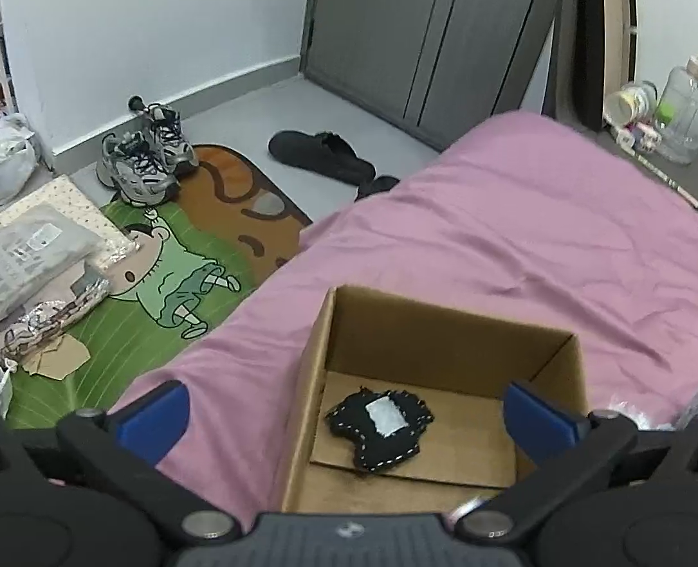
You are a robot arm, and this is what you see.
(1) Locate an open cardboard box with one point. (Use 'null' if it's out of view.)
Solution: column 546, row 363
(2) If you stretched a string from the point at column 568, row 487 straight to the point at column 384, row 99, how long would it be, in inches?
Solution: 59 in
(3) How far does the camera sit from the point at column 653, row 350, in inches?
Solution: 15 in
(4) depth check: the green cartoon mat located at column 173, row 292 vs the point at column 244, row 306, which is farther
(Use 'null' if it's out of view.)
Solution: the green cartoon mat located at column 173, row 292
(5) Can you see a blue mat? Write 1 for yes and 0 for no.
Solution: 0
